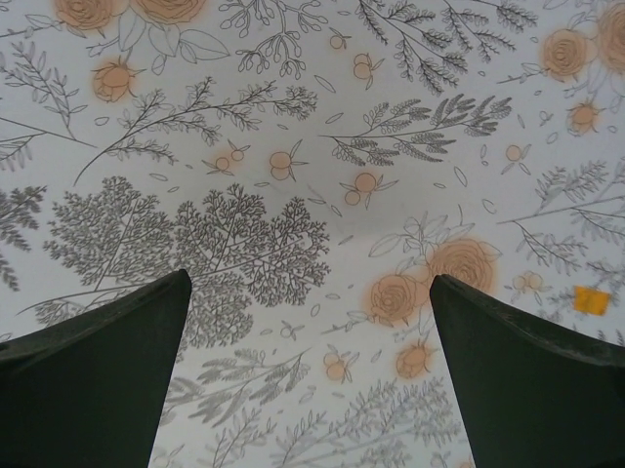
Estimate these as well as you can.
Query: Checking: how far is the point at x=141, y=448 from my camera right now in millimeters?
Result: 109
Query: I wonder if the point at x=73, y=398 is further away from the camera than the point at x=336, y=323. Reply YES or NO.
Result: NO
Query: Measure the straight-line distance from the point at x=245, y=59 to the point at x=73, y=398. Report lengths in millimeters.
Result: 174
